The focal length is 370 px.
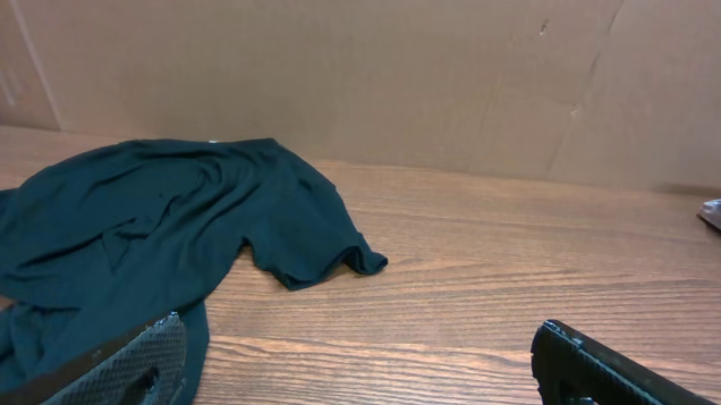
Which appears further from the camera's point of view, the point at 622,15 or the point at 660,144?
the point at 660,144

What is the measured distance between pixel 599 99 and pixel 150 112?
71.0 centimetres

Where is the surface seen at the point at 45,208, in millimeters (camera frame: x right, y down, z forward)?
(-313, 6, 364)

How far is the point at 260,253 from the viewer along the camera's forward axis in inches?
14.41

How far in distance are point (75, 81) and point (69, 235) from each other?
33.1 centimetres

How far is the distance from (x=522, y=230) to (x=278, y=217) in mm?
319

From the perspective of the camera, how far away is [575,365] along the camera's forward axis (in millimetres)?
78

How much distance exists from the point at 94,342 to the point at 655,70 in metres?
0.767

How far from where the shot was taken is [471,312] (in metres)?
0.347

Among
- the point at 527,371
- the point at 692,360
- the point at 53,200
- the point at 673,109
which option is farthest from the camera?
the point at 673,109

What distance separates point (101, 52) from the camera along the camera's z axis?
522mm

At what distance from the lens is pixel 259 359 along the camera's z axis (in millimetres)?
277

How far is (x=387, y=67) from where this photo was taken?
54.2cm

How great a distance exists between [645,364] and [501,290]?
0.130m

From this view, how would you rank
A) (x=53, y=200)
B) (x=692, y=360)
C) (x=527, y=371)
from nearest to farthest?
(x=527, y=371), (x=692, y=360), (x=53, y=200)

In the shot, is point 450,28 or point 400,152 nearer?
point 450,28

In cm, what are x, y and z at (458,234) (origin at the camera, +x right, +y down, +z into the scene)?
(12.4, 4.0, 46.6)

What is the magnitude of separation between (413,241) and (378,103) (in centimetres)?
24.2

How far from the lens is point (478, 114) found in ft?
1.926

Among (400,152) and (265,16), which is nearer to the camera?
(265,16)

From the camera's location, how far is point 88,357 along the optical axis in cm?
6.7

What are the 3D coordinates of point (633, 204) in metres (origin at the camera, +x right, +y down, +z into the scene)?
(0.458, 0.004, 0.611)

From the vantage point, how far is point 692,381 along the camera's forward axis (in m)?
0.308
